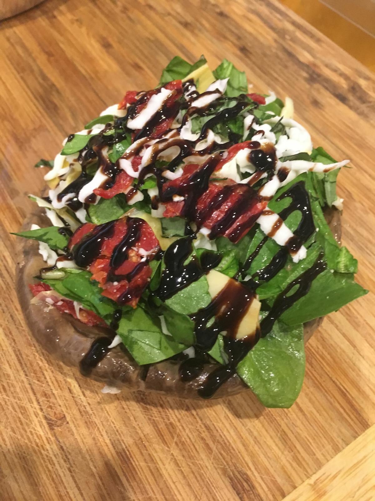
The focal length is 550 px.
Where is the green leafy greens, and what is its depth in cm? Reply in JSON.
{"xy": [47, 237], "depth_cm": 19.4}
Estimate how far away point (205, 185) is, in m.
0.18
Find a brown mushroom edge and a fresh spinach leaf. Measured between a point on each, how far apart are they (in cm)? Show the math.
Brown mushroom edge: pixel (118, 359), depth ≈ 18.1 cm
Fresh spinach leaf: pixel (276, 367), depth ≈ 17.6 cm
Gap across the image ≈ 5.1 cm
Depth gap = 18.1 − 17.6 = 0.5 cm
Distance = √(gap across the image² + depth gap²) = √(5.1² + 0.5²) = 5.1 cm
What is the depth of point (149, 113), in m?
0.20
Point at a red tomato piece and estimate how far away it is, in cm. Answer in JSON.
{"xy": [68, 306], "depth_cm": 19.1}
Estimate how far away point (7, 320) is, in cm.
22.0
